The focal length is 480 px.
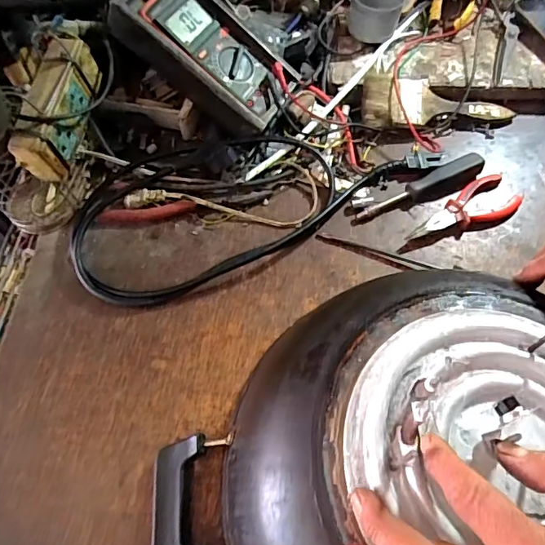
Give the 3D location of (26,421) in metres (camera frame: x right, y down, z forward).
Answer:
(-0.224, 0.135, 0.449)

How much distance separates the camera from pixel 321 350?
1.147ft

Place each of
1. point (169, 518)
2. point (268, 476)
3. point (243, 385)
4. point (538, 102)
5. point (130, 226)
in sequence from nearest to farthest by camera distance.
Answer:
1. point (268, 476)
2. point (169, 518)
3. point (243, 385)
4. point (130, 226)
5. point (538, 102)

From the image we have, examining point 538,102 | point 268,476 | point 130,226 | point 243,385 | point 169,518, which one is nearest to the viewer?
point 268,476

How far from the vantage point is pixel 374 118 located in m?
0.579

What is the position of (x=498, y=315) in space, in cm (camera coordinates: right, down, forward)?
(16.4, 3.1, 34.9)

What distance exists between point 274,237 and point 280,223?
0.019 meters

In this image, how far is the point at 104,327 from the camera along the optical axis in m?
0.494

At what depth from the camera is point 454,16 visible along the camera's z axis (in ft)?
2.176

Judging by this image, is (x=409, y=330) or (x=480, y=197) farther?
(x=480, y=197)

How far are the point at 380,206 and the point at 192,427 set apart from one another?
1.000 feet

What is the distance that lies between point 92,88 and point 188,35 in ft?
0.435

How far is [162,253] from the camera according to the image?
52.6 cm

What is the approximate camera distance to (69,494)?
16.49 inches

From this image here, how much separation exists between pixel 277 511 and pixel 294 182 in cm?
36.2

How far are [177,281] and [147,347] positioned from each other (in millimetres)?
75

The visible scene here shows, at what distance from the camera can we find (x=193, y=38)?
0.554 metres

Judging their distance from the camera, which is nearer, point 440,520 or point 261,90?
point 440,520

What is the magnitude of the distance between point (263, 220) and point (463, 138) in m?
0.283

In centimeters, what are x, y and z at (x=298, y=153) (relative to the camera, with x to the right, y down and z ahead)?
(3.1, -14.2, 57.1)

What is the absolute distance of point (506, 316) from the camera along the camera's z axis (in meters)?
0.350

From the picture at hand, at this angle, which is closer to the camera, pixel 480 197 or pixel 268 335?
pixel 268 335

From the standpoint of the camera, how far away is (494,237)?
0.538 meters
